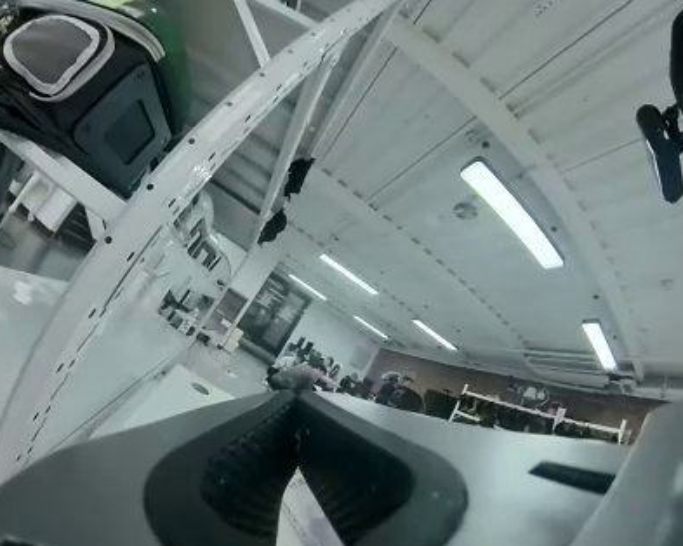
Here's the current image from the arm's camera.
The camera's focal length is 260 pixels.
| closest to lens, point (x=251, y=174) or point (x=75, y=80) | Point (x=75, y=80). |
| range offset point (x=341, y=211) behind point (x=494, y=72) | 2.22 m. |
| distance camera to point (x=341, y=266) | 4.50 m. |
